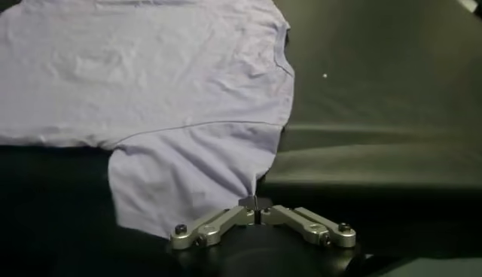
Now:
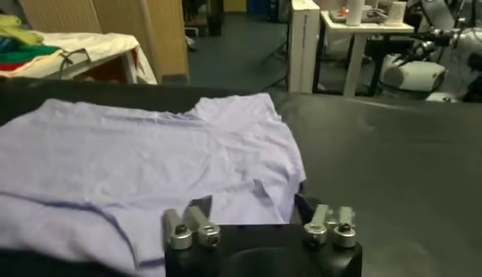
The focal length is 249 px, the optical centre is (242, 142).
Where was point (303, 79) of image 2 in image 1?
out of view
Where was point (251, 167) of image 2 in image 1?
[246, 28]
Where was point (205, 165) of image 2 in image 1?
[209, 30]
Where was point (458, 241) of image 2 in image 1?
[390, 55]
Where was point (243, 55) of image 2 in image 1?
out of view
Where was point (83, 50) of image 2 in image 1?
out of view
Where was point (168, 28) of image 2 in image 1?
out of view
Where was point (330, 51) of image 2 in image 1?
out of view
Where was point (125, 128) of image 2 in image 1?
[124, 10]
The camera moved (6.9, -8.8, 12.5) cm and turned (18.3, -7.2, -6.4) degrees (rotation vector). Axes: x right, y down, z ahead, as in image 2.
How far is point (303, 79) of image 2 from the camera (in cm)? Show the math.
In image 1: out of view, so can't triangulate
Depth ≈ 123.7 cm
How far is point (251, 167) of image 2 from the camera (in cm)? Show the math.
In image 1: (246, 28)
Lens distortion: small
Without the rotation = (246, 28) rotated by (-18.3, 7.2, 6.4) degrees = (284, 116)
Disparity in y = 116 - 167 = -51 px
Pixels from centre = 116 - 142 = -26 px
Depth = (focal length * move down - pixels from centre * move ahead) / disparity = (249 * (-8.8) - (-26) * 12.5) / (-51) = (-2191.2 - (-325)) / (-51) = -1866.2 / (-51) = 36.6 cm
